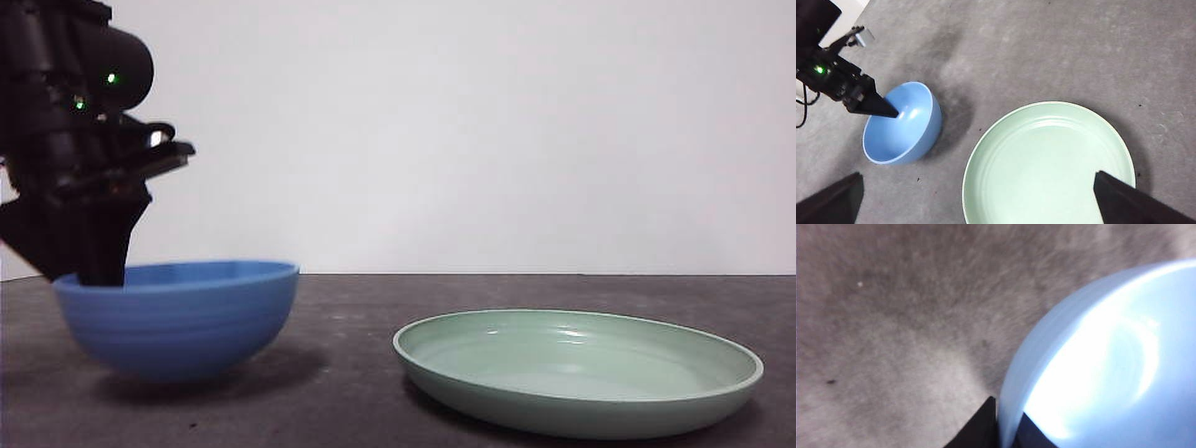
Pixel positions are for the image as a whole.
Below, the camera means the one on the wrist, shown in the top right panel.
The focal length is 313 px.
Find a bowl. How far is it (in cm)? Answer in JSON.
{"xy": [903, 124], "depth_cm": 51.9}
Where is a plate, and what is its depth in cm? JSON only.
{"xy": [1050, 184], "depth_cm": 36.4}
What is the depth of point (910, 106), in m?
0.518
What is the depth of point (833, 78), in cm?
43.1
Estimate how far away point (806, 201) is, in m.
0.096
